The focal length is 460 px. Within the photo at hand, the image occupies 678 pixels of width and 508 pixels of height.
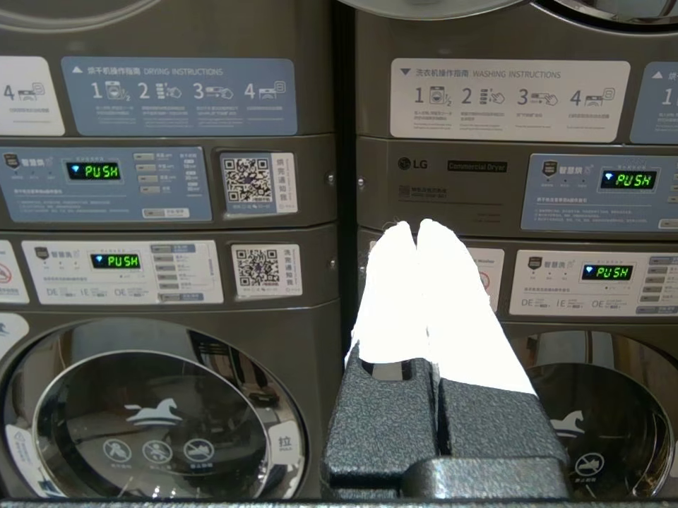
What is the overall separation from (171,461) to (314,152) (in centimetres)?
63.7

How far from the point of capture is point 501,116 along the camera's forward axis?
55.6cm

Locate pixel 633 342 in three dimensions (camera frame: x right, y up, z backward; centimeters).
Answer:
(46.5, -14.0, -68.2)

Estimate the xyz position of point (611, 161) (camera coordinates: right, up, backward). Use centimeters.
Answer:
(35.0, 11.9, -55.9)

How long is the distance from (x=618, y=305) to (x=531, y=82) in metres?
0.356

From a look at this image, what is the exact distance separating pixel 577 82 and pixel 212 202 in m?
0.499

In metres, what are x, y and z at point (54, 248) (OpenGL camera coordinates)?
(-0.411, 0.009, -0.698)

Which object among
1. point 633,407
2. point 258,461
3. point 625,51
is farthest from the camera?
point 258,461

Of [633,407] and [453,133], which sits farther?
[633,407]

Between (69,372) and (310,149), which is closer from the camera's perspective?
(310,149)

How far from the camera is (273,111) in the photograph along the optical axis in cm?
60.9

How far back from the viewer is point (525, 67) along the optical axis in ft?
1.740

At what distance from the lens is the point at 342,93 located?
2.062 feet

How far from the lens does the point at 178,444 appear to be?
0.861 m

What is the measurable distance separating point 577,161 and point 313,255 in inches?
15.30

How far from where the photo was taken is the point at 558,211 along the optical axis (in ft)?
1.947

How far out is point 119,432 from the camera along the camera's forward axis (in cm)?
85.8

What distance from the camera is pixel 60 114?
0.619 metres

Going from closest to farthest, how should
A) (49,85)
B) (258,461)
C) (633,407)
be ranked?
(49,85) → (633,407) → (258,461)

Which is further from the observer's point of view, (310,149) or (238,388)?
(238,388)

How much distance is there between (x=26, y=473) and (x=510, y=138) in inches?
40.36

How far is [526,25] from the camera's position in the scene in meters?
0.513

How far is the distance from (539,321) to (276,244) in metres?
0.411
